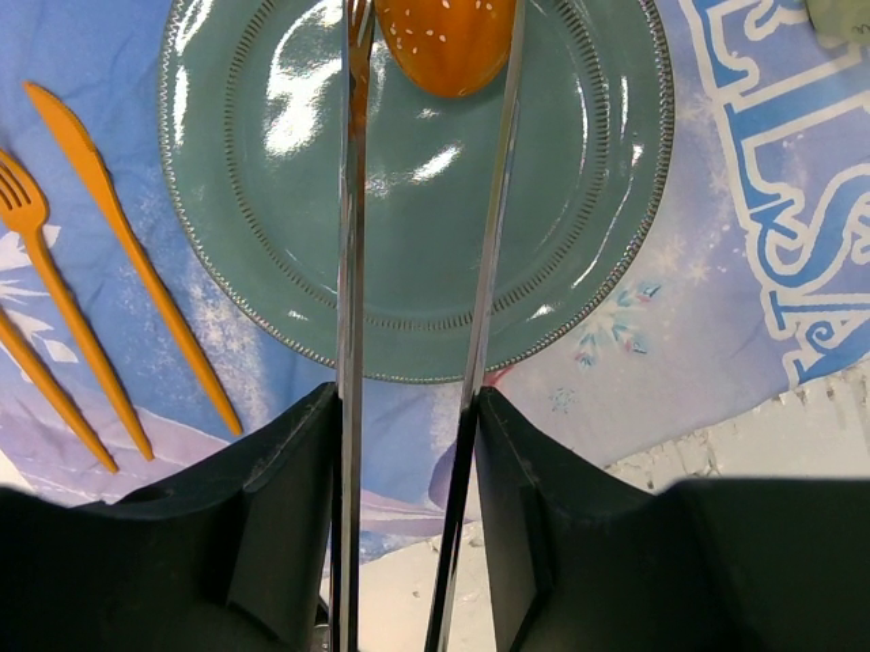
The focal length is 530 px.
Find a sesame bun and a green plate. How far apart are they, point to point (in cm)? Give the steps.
Sesame bun: at (447, 40), depth ~ 18.6 cm
Green plate: at (407, 216), depth ~ 24.8 cm
Offset in the image plane ~ 5.2 cm
Depth offset = 24.8 - 18.6 = 6.2 cm
Total distance = sqrt(offset in the image plane**2 + depth offset**2) = sqrt(5.2**2 + 6.2**2) = 8.1 cm
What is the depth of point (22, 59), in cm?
22.8
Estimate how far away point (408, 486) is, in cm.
30.2
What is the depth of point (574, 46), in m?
0.224
